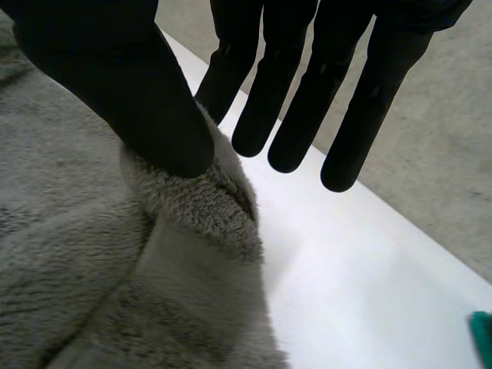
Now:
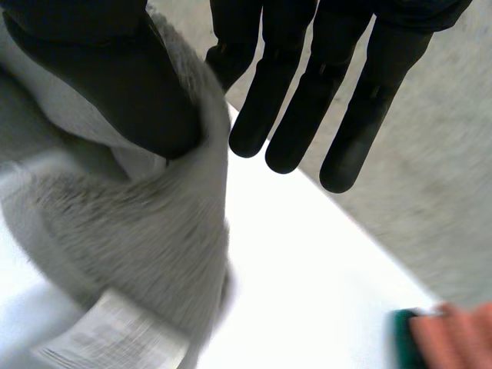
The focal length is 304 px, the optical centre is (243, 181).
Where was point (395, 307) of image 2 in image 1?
[471, 309]
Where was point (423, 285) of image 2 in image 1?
[487, 283]
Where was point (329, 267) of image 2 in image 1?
[382, 262]
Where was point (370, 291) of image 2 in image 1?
[435, 290]
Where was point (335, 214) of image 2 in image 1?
[375, 203]
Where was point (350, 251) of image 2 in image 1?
[400, 244]
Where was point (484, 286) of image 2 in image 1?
out of view
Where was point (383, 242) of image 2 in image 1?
[432, 234]
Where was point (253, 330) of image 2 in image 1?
[302, 346]
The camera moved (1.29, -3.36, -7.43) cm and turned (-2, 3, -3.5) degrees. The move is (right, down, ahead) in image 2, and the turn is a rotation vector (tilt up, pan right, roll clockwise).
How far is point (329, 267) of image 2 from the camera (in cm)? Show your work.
Same point in image 1: (382, 262)
Lens distortion: small
With the camera's turn undone = (382, 262) rotated by (2, -3, 3.5) degrees = (357, 257)
Parallax in x = 357 - 329 = 28 px
Pixels from centre = 357 - 243 = 114 px
Depth = (focal length * move right - pixels from centre * move ahead) / parallax = (304 * 1.29 - 114 * (-7.43)) / 28 = (392.16 - (-847.02)) / 28 = 1239.18 / 28 = 44.3 cm
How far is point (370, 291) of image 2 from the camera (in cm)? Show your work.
Same point in image 1: (435, 290)
Lens distortion: small
With the camera's turn undone = (435, 290) rotated by (2, -3, 3.5) degrees = (405, 286)
Parallax in x = 405 - 370 = 35 px
Pixels from centre = 405 - 243 = 162 px
Depth = (focal length * move right - pixels from centre * move ahead) / parallax = (304 * 1.29 - 162 * (-7.43)) / 35 = (392.16 - (-1203.66)) / 35 = 1595.82 / 35 = 45.6 cm
